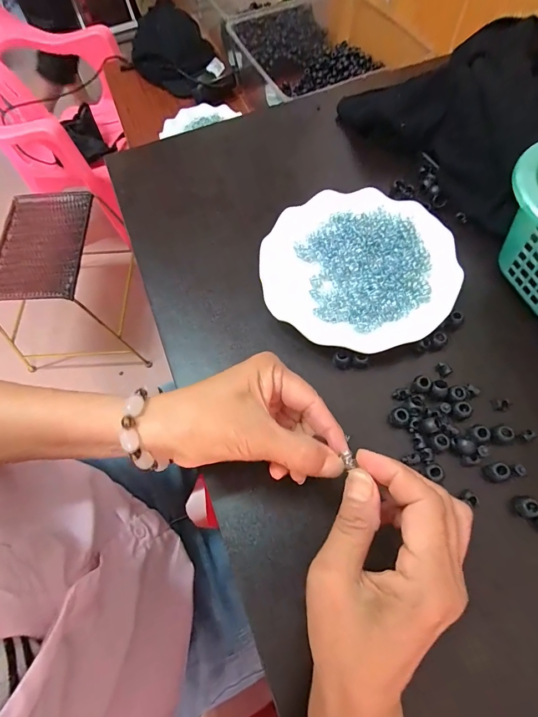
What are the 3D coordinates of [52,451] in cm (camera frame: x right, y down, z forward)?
(-15.4, 6.6, 25.4)

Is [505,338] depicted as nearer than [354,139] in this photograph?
Yes

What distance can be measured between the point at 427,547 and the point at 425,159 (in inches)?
16.00

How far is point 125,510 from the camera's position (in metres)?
0.374

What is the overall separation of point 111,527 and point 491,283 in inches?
17.26

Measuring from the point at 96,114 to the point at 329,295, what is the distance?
49.81 inches

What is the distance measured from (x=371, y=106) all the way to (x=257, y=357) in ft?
1.253

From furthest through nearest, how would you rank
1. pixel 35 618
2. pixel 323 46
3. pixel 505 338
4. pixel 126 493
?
pixel 323 46
pixel 126 493
pixel 505 338
pixel 35 618

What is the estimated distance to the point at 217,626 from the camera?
37.9cm

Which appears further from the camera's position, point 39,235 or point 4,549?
point 39,235

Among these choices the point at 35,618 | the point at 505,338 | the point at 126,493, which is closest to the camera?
the point at 35,618

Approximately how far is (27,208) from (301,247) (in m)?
0.947

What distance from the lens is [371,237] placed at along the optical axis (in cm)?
35.7

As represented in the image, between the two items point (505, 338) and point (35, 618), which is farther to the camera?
point (505, 338)

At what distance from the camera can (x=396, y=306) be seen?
32.9cm

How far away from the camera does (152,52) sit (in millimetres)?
812

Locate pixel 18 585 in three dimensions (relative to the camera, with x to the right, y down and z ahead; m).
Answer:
(-0.145, 0.131, 0.206)

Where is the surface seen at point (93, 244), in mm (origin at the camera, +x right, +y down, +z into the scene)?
(-613, -398, 1248)

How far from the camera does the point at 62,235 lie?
36.32 inches

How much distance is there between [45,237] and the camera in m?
0.924

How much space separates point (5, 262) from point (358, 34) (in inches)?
38.58

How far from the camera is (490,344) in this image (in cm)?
35.6

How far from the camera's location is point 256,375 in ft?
0.741
